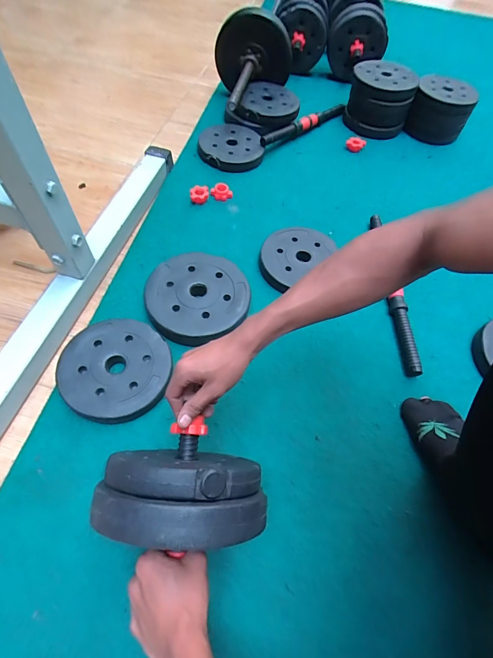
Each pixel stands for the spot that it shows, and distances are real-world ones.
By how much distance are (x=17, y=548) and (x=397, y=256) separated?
57.7 cm

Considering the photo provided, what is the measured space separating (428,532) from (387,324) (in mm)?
355

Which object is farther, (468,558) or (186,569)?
(468,558)

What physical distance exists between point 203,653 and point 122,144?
1.004 m

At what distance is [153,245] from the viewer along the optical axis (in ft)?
2.296

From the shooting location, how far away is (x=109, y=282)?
0.661 meters

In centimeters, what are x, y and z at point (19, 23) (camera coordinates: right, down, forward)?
(-81.9, -110.2, 122.4)

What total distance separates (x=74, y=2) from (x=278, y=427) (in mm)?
1450

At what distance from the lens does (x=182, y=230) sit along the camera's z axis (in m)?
0.734

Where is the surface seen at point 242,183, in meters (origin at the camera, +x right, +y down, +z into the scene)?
(-0.009, -0.350, 0.812)

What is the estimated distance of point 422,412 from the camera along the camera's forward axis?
55.9 centimetres

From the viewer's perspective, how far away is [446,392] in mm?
591

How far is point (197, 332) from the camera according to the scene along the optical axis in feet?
1.890

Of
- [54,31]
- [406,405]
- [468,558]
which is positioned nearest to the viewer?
[468,558]

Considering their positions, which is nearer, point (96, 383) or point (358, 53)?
point (96, 383)

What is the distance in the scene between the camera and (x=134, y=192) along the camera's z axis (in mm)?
748

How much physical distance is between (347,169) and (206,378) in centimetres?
77.8

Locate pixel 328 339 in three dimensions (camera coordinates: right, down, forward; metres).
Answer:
(0.158, 0.021, 0.650)

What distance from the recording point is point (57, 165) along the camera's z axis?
2.636ft

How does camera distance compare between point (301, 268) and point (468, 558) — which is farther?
point (301, 268)

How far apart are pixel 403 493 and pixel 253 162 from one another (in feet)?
2.535

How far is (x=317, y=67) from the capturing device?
110.1cm

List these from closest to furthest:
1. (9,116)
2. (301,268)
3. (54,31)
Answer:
1. (9,116)
2. (301,268)
3. (54,31)
